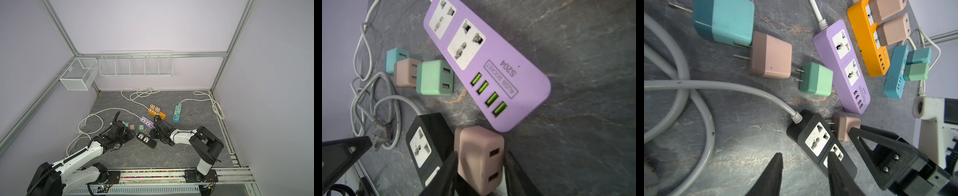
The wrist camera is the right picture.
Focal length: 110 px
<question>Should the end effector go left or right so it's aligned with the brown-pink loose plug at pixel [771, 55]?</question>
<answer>left</answer>
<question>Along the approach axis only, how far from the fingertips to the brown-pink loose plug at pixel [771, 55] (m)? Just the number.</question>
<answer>0.065</answer>
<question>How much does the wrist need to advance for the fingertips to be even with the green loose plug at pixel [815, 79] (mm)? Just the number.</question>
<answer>87</answer>
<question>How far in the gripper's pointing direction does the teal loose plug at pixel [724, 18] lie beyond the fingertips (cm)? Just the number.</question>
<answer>5.5</answer>
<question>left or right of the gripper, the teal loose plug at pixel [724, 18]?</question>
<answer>left</answer>
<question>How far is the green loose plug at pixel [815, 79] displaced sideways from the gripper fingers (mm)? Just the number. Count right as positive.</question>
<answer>20</answer>
